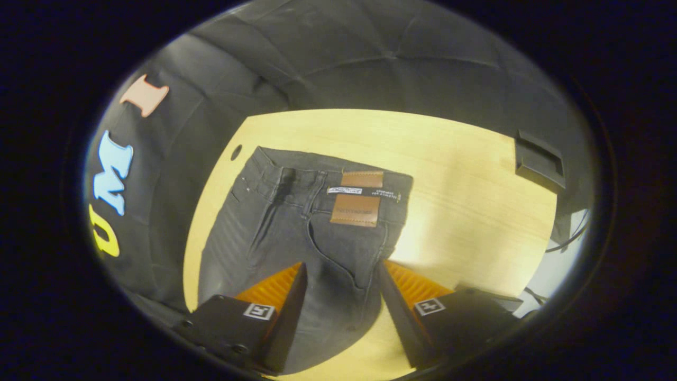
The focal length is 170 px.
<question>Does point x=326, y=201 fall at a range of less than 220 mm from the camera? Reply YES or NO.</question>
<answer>YES</answer>
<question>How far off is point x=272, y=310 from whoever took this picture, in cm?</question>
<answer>6.4 cm</answer>
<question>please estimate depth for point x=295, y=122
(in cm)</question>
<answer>30.9 cm</answer>
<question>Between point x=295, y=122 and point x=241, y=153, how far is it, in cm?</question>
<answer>20.0 cm</answer>
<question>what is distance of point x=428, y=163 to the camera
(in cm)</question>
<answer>15.0 cm</answer>
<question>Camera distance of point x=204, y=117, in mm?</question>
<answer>465 mm</answer>
